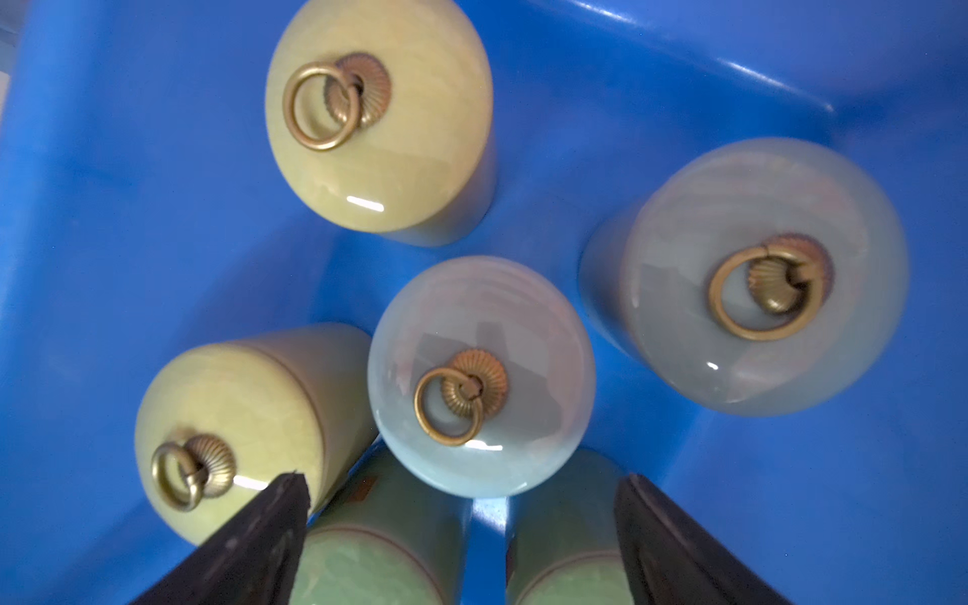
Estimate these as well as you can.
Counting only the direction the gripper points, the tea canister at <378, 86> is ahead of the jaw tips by 7 centimetres.
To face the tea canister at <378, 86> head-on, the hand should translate 3 centimetres to the left and 10 centimetres up.
